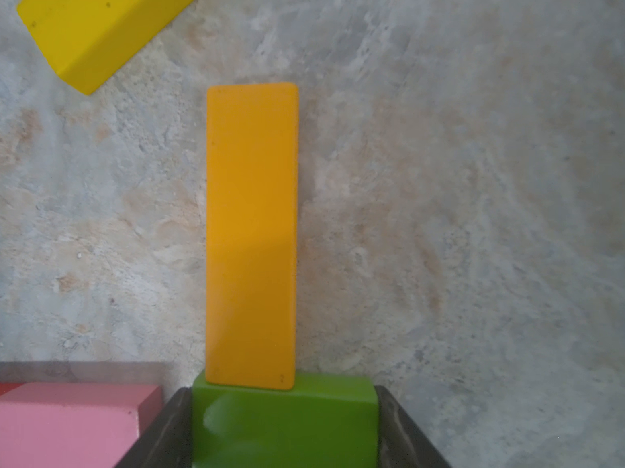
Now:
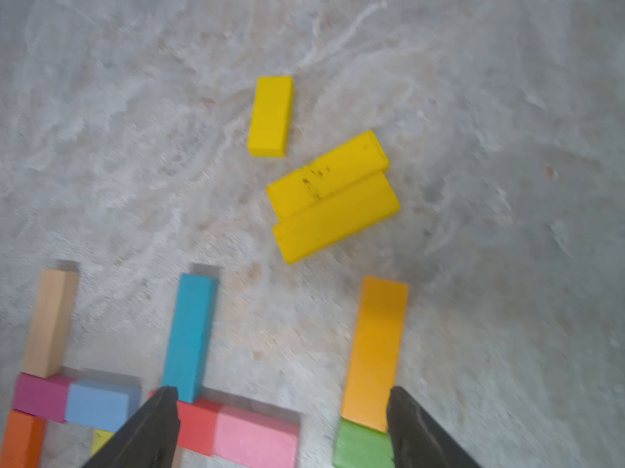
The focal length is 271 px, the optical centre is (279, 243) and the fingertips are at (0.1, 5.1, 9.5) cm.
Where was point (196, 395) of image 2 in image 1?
out of view
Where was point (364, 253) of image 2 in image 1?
[222, 33]
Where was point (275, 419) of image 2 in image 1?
[114, 385]
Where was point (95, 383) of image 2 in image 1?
out of view
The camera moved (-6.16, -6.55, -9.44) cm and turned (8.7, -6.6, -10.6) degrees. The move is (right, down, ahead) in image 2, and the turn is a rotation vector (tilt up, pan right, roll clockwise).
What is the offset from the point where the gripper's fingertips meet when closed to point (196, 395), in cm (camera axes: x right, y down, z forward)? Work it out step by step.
Same point in image 1: out of view, so can't triangulate
Depth ≈ 21.3 cm
Right of the camera ≈ -6.5 cm
Down from the camera ≈ 11.1 cm
From the fingertips = (right, down, depth) - fingertips = (-6.5, 11.1, 21.3) - (0.1, 5.1, 9.5) = (-6.6, 6.0, 11.8) cm
Between the fingers? no
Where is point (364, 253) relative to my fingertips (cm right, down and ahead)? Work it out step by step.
Same point in image 1: (222, 33)
Lens distortion: small
Without the rotation = (222, 33) rotated by (-8.7, 6.6, 10.6) degrees = (289, 90)
Shift in y = 90 - 253 = -163 px
Pixels from centre = 90 - 243 = -153 px
Depth = (focal length · move down - pixels from centre · move ahead) / shift = (271 · (-6.55) - (-153) · (-9.44)) / (-163) = (-1775.05 - 1444.32) / (-163) = -3219.37 / (-163) = 19.8 cm
Right of the camera = (x - centre x) · depth / focal length = (364 - 279) · 19.8 / 271 = 6.2 cm
Down from the camera = (y - centre y) · depth / focal length = (253 - 243) · 19.8 / 271 = 0.7 cm
From the fingertips = (right, down, depth) - fingertips = (6.2, 0.7, 19.8) - (0.1, 5.1, 9.5) = (6.1, -4.4, 10.3) cm
Between the fingers? no
